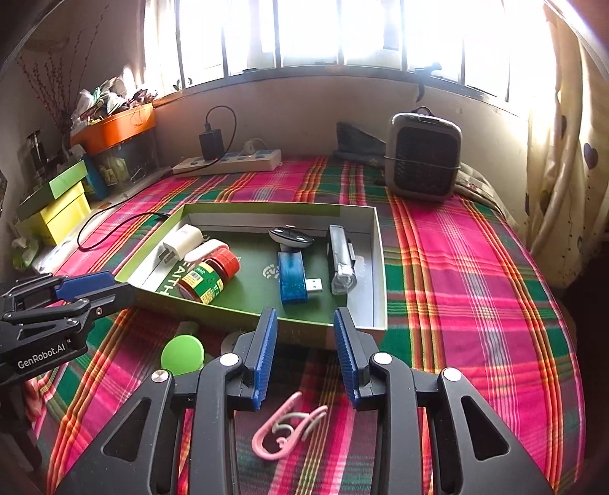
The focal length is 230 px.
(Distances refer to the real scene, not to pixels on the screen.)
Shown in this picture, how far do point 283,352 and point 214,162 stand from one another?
43.4 centimetres

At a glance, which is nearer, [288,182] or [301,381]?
[301,381]

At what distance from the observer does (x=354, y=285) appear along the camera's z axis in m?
0.192

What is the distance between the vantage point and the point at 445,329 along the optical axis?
0.162 m

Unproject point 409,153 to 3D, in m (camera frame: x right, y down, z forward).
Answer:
(0.154, -0.148, 0.291)

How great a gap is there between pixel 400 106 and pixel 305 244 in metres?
0.410

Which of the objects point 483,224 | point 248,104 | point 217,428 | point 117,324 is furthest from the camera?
point 248,104

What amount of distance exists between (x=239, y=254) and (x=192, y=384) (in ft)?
0.617

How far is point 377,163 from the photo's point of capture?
1.434 ft

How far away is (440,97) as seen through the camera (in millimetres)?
356

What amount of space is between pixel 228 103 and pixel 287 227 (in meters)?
0.427

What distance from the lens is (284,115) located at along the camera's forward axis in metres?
0.469

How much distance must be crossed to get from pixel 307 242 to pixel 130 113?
588 mm

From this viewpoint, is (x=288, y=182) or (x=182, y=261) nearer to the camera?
(x=182, y=261)

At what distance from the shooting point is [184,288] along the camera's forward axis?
0.565 feet

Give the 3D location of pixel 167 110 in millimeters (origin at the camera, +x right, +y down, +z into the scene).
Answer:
(-384, -412, 487)

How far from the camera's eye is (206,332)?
0.569 feet

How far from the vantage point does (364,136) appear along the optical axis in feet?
1.411

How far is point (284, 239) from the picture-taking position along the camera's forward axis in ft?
0.733

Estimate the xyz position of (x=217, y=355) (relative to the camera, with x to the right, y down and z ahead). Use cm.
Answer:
(-6.5, 7.5, 15.8)

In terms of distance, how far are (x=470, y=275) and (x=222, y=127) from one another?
60.0 cm

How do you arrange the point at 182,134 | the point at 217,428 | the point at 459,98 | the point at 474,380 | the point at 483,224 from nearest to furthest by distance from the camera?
the point at 217,428, the point at 474,380, the point at 483,224, the point at 459,98, the point at 182,134

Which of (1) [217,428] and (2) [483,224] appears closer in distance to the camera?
(1) [217,428]
